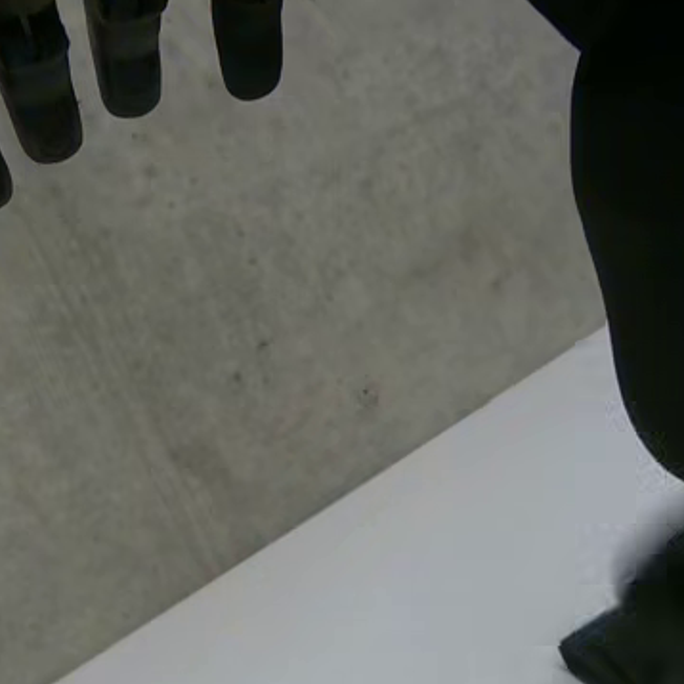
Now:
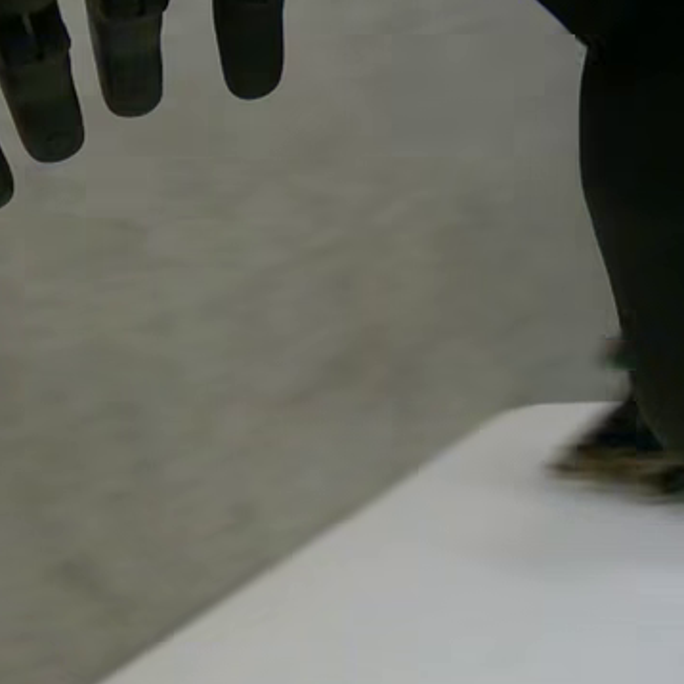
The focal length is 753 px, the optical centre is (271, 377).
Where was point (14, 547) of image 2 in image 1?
[127, 427]
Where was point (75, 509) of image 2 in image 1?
[187, 389]
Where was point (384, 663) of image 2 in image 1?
[536, 527]
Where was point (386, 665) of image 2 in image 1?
[538, 528]
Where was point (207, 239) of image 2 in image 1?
[314, 103]
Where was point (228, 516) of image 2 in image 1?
[348, 401]
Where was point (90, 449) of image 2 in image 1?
[200, 327]
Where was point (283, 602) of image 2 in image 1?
[413, 485]
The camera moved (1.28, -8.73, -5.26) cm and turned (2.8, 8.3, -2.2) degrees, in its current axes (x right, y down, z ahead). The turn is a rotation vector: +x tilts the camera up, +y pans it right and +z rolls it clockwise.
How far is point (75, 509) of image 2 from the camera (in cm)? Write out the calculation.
Match in image 1: (187, 389)
Lens distortion: small
Corrected for the turn = (187, 389) rotated by (-2.8, -8.3, 2.2) degrees = (73, 421)
Parallax in y = 421 − 509 = -88 px
Pixels from centre = 421 − 377 = 44 px
Depth = (focal length × move down − pixels from centre × move ahead) ÷ parallax = (753 × (-8.73) − 44 × (-5.26)) ÷ (-88) = (-6573.69 − (-231.44)) ÷ (-88) = -6342.25 ÷ (-88) = 72.1 cm
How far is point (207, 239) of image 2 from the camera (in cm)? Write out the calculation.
Match in image 1: (314, 103)
Lens distortion: small
Corrected for the turn = (314, 103) rotated by (-2.8, -8.3, 2.2) degrees = (215, 143)
Parallax in y = 143 − 239 = -96 px
Pixels from centre = 143 − 377 = -234 px
Depth = (focal length × move down − pixels from centre × move ahead) ÷ parallax = (753 × (-8.73) − (-234) × (-5.26)) ÷ (-96) = (-6573.69 − 1230.84) ÷ (-96) = -7804.53 ÷ (-96) = 81.3 cm
